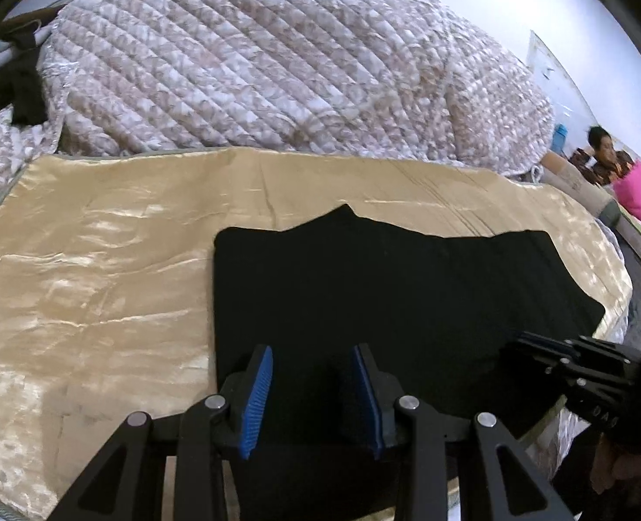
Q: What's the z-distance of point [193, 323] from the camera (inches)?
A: Its depth is about 6.0 in.
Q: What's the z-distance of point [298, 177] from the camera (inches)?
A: Its depth is about 13.6 in.
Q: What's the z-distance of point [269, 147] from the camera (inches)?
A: Its depth is about 17.4 in.
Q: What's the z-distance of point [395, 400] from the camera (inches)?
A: Its depth is about 3.0 in.
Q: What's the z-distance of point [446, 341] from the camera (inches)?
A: Its depth is about 6.4 in.
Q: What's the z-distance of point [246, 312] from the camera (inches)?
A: Its depth is about 6.0 in.
